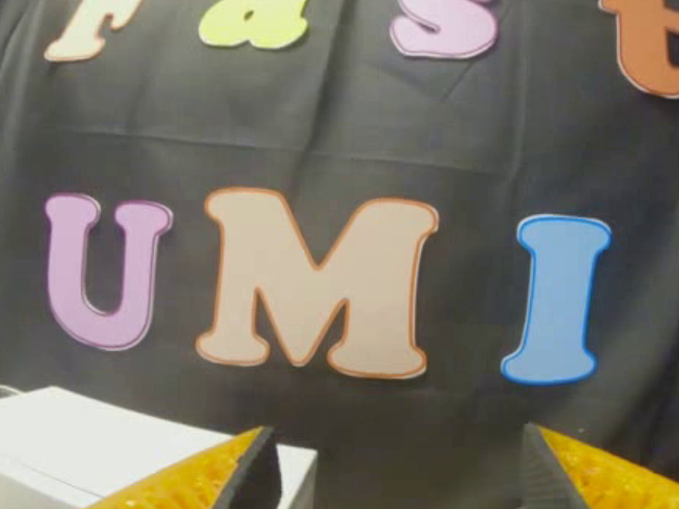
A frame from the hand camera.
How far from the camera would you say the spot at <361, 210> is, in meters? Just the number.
0.825
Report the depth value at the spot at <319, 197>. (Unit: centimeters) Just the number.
83.6
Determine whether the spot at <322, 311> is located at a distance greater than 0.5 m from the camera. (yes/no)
Yes
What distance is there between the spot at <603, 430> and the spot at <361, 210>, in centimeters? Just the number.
61.7
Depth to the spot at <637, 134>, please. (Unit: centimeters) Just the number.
77.8
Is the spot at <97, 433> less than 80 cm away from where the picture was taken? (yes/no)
Yes
